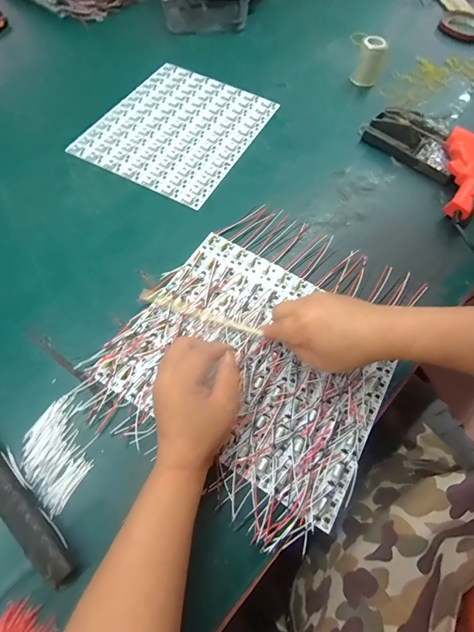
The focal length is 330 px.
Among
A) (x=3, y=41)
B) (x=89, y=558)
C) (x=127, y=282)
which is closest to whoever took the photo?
(x=89, y=558)

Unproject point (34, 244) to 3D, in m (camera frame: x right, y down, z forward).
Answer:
(-0.276, -0.097, 0.448)

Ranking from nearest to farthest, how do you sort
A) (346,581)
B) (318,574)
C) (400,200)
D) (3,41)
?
(346,581) < (318,574) < (400,200) < (3,41)

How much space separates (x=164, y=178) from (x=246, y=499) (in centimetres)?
44.9

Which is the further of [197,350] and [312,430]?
[312,430]

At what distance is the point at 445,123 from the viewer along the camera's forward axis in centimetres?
59.7

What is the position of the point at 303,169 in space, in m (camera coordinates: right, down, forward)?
(0.108, -0.238, 0.533)

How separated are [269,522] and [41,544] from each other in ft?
0.66

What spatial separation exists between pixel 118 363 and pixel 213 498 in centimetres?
17.4

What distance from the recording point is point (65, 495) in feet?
1.03

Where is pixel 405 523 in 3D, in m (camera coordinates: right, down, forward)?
(0.153, 0.189, 0.300)

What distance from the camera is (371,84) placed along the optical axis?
0.63 m

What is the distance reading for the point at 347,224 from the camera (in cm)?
48.7

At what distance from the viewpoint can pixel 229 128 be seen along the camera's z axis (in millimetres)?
562

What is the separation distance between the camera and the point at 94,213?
1.533 ft

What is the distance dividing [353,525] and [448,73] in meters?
0.84

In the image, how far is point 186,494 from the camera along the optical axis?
0.916 ft

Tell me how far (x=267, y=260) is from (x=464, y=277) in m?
0.28

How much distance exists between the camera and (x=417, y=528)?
0.29 metres

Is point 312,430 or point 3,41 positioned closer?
point 312,430

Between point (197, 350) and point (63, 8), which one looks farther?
point (63, 8)

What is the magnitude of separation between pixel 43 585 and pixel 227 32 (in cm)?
96.8

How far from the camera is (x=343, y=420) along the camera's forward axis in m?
0.36
